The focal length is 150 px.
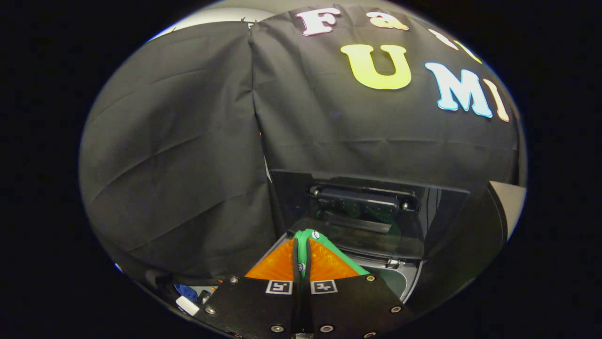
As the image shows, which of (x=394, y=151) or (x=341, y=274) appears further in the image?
(x=394, y=151)

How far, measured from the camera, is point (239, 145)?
26.34 inches

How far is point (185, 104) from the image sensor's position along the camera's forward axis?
1.436 ft

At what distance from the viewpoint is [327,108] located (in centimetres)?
65.7

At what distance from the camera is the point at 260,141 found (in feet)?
2.436

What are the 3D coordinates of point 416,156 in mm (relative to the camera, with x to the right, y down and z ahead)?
(522, -104, 585)

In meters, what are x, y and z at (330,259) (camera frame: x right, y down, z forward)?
(0.019, 0.072, 0.099)

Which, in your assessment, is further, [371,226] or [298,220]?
[298,220]

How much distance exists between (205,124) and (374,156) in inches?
31.16

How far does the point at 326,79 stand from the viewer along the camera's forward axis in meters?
0.589

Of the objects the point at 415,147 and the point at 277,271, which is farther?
the point at 415,147

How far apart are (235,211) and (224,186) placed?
16.3 cm

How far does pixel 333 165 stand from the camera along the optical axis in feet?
2.502

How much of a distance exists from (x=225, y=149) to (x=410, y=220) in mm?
725

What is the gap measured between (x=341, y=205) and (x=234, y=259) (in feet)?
2.742

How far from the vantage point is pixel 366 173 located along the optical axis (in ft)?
2.377

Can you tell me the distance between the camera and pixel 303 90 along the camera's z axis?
631 mm
